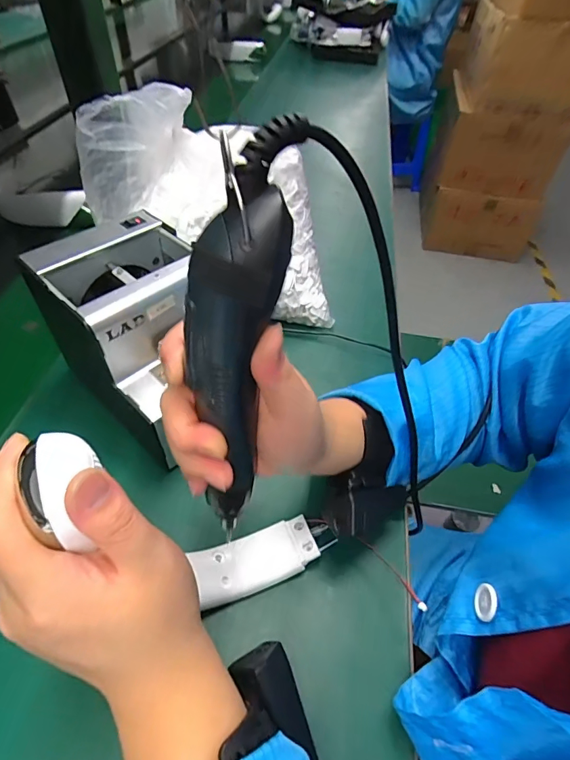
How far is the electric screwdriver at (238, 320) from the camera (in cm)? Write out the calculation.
Opposite edges: (285, 119), (219, 518)
Real span across the line of sight ≈ 20.2 cm
Span in pixels = √((285 - 219)² + (518 - 119)²) = 404 px
Focal length ≈ 420 px
Depth = focal length × real span / span in pixels = 420 × 20.2 / 404 = 21.0 cm
